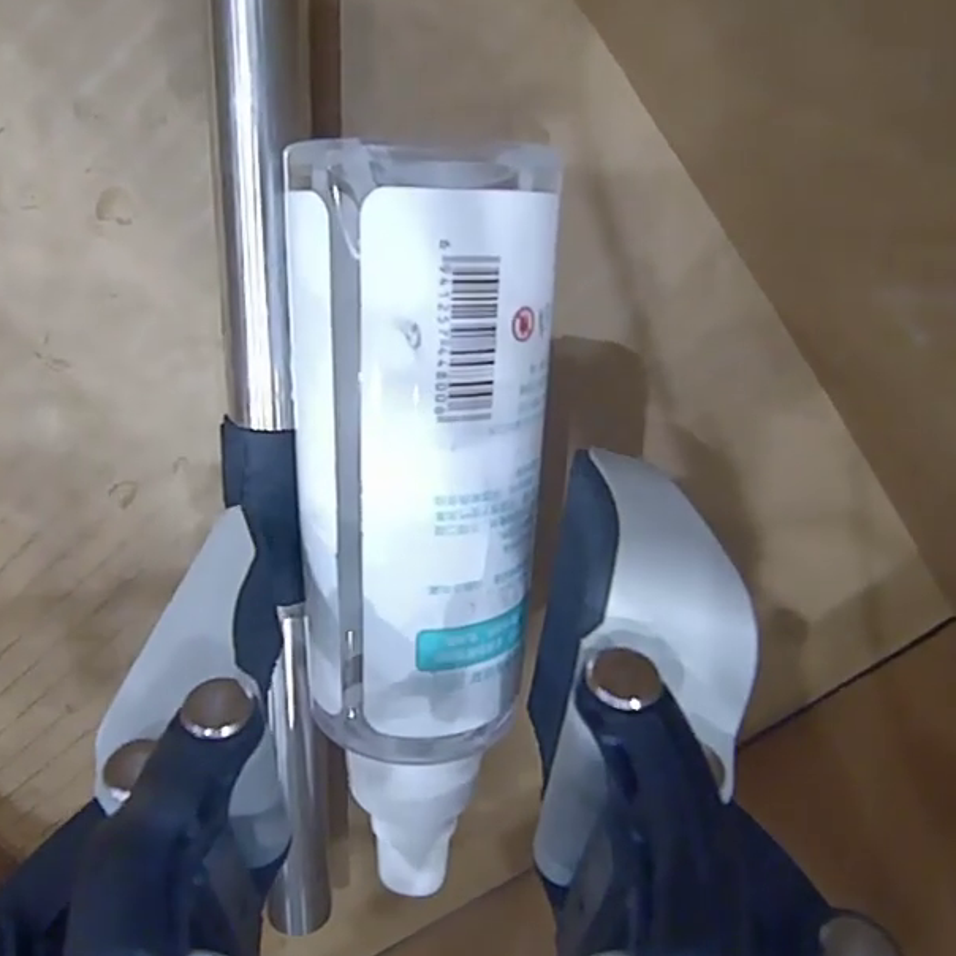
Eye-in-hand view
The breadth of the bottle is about 3.7 centimetres.
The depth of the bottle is 9.9 centimetres.
